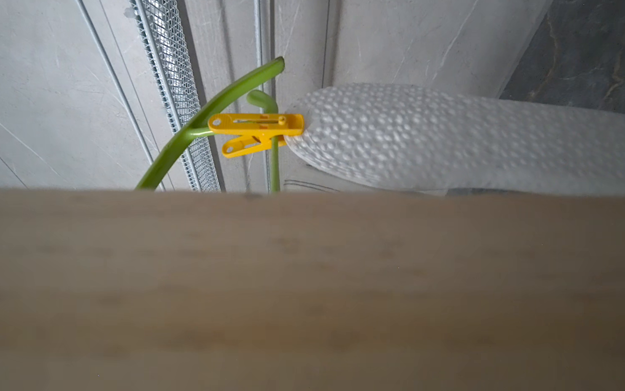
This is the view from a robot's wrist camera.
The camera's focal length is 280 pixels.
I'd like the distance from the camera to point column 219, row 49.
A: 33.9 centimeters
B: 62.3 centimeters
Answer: A
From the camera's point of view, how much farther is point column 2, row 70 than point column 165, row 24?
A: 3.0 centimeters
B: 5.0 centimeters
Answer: B
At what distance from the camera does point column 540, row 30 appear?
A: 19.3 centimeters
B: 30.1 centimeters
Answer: B
